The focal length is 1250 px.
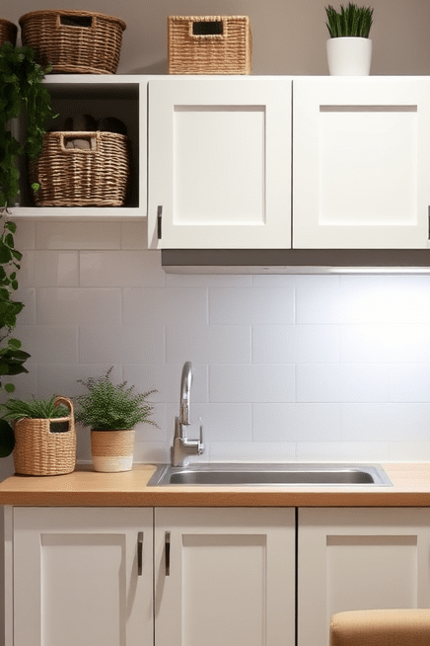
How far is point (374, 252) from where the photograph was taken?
3627 millimetres

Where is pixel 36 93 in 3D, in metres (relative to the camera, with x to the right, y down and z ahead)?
(-0.50, -0.65, 3.61)

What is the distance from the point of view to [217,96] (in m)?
3.59

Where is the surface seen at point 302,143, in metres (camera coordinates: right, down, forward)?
(0.25, -0.51, 3.57)

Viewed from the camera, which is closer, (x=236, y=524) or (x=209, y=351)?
(x=236, y=524)

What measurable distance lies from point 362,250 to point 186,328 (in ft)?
2.17

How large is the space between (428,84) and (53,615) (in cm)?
182

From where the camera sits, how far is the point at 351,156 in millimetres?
3565

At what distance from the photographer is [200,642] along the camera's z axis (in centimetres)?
339

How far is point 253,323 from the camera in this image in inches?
156

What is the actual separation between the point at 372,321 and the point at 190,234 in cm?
70

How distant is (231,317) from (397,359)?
544mm

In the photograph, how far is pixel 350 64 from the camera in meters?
3.63

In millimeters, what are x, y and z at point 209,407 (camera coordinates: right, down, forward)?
(-16, 269, 3960)

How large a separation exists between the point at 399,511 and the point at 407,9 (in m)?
1.61

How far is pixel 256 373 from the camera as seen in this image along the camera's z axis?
396 cm

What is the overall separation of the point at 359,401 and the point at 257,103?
997 mm

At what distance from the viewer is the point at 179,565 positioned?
3.39 m

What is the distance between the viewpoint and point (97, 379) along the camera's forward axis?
3.99 m
